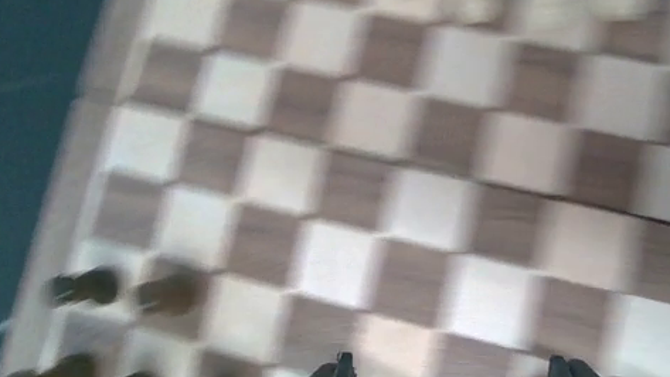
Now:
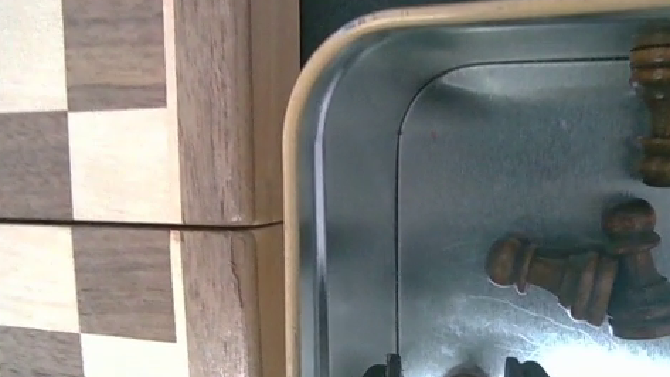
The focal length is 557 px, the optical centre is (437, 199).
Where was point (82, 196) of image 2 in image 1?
[656, 202]
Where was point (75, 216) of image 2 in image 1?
[642, 212]
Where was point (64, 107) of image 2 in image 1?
[656, 141]
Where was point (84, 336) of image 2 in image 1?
[629, 296]
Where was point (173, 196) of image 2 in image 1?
out of view
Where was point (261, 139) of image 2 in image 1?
out of view
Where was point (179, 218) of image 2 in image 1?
out of view
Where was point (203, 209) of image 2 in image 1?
out of view
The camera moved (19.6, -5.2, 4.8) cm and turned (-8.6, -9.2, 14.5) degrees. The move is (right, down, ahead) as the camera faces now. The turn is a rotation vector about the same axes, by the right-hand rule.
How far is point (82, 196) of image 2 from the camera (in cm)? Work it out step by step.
Same point in image 1: (656, 202)
Lens distortion: small
Without the rotation = (656, 202) rotated by (8.6, 9.2, -14.5) degrees = (754, 42)
Disparity in x = 754 − 82 = 672 px
Pixels from centre = 754 − 437 = 317 px
Depth = (focal length × move right − pixels from centre × move ahead) ÷ disparity = (557 × 19.6 − 317 × 4.8) ÷ 672 = (10917.2 − 1521.6) ÷ 672 = 9395.6 ÷ 672 = 14.0 cm
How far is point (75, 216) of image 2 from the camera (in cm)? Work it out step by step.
Same point in image 1: (642, 212)
Lens distortion: small
Without the rotation = (642, 212) rotated by (8.6, 9.2, -14.5) degrees = (740, 58)
Disparity in x = 740 − 75 = 665 px
Pixels from centre = 740 − 437 = 303 px
Depth = (focal length × move right − pixels from centre × move ahead) ÷ disparity = (557 × 19.6 − 303 × 4.8) ÷ 665 = (10917.2 − 1454.4) ÷ 665 = 9462.8 ÷ 665 = 14.2 cm
